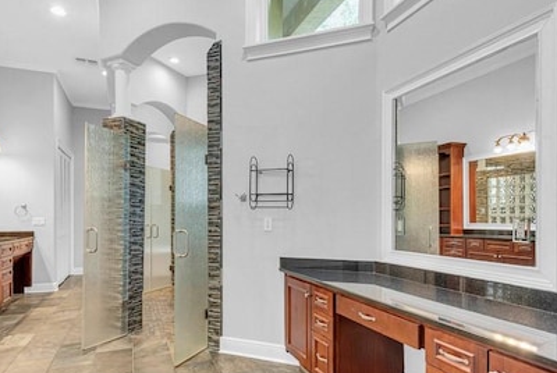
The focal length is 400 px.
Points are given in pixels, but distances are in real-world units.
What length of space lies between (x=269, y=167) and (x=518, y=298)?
206 cm

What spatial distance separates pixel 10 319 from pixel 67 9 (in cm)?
356

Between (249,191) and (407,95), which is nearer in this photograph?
(407,95)

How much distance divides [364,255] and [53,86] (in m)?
5.78

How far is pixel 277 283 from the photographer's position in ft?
10.5

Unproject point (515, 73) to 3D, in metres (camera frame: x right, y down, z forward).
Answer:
(1.12, -0.53, 1.87)

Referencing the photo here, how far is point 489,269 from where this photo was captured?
1924mm

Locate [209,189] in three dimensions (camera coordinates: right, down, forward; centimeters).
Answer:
(-60, 4, 356)

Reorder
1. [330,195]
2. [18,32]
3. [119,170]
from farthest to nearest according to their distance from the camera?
[18,32] → [119,170] → [330,195]

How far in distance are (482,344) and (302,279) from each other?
5.00 feet

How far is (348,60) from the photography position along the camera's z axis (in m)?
3.05

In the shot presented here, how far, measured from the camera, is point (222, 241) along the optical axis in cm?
344

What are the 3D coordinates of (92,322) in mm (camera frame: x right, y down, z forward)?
(-1689, 1249, 3612)

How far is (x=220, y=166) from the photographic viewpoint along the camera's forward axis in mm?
3500

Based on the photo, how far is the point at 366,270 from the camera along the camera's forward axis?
284cm

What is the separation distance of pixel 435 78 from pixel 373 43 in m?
0.76

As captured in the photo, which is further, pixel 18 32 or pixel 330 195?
pixel 18 32

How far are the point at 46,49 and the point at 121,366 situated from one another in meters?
4.64

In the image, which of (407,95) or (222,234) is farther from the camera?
(222,234)

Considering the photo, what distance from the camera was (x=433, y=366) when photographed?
1566 millimetres

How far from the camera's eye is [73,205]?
776 centimetres

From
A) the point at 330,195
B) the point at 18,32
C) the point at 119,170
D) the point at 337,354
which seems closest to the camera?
the point at 337,354

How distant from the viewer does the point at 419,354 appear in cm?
237
